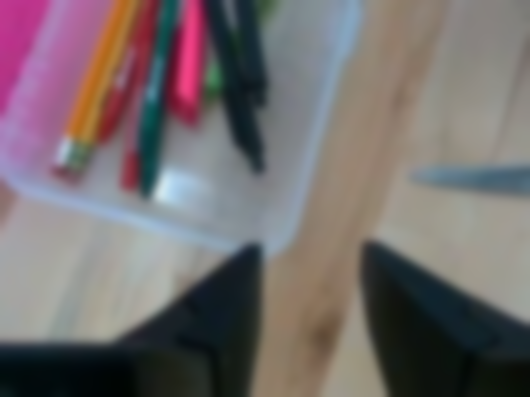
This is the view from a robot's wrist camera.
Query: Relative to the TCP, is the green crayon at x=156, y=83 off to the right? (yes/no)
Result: no
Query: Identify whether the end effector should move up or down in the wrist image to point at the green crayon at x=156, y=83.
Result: up
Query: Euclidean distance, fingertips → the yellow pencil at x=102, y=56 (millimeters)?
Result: 167 millimeters
